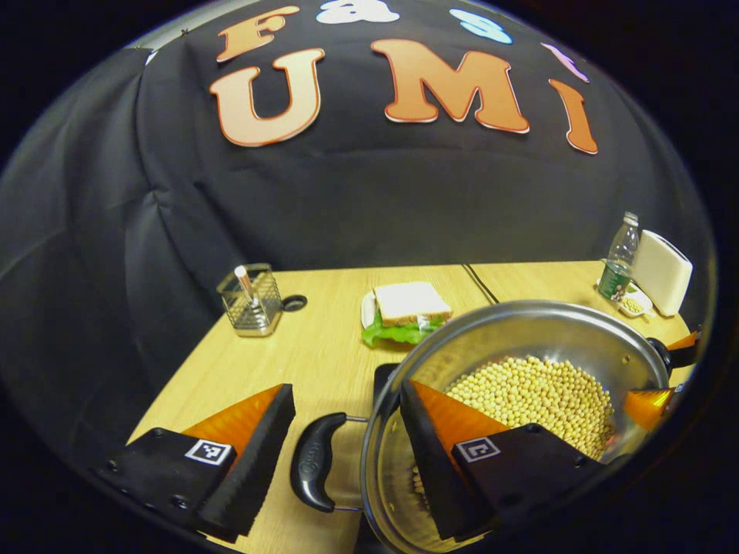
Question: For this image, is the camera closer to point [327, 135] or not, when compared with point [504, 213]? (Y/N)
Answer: Y

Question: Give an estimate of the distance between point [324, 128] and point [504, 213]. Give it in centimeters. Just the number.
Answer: 46.6

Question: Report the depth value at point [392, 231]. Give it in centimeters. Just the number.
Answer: 56.2

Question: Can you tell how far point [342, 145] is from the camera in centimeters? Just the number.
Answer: 45.2

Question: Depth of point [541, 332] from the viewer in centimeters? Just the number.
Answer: 19.3

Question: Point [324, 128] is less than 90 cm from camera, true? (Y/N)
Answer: Y

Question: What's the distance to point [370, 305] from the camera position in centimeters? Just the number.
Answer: 43.7

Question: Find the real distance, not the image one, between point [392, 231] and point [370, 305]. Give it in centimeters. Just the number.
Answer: 22.2

